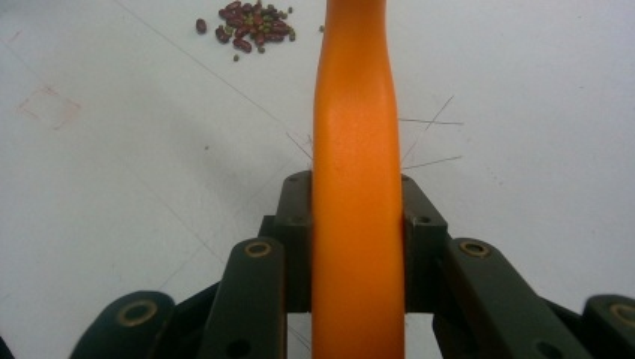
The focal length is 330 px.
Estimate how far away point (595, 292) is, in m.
0.177
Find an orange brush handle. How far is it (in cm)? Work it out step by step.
Location: (358, 250)
Opposite edges: (313, 179), (400, 179)
Span in pixels = 400 - 313 = 87 px
Actual span: about 2.2 cm
Distance = focal length * actual span / span in pixels = 330 * 2.2 / 87 = 8.3 cm
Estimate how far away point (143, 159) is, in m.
0.221
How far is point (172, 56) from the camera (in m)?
0.259
